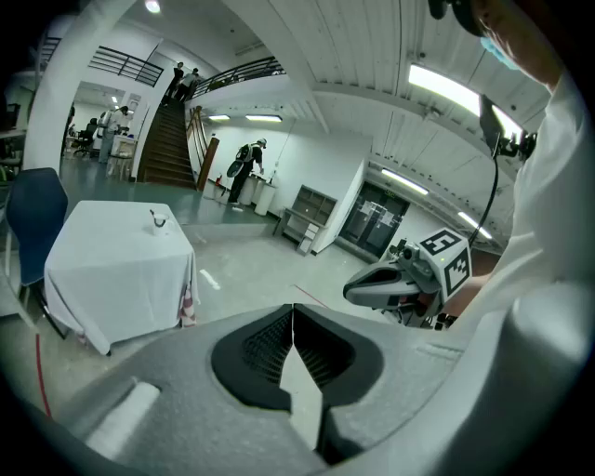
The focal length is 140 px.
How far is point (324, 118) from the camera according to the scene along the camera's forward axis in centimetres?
250.4

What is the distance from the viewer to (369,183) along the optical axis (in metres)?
4.377

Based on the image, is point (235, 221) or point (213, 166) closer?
point (235, 221)

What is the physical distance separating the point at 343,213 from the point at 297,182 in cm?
144.8

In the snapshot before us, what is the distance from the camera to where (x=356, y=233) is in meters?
4.701

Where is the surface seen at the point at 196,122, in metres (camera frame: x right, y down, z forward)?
(-2.997, -3.462, 2.990)

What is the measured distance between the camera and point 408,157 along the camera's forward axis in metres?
2.363

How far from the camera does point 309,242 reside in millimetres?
2866

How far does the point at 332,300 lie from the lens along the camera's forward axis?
76.52 inches

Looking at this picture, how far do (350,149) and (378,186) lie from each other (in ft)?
6.889

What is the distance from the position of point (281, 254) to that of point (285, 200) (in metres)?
1.400

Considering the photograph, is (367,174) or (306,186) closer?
(306,186)

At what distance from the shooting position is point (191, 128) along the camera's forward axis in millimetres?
3117

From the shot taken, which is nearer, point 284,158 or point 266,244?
point 266,244

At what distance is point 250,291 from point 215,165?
15.630 ft

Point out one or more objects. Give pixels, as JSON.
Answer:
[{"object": "cup", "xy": [159, 220]}]

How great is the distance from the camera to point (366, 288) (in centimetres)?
17.4

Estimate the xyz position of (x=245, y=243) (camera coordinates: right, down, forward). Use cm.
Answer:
(-86.6, 11.5, 235.0)
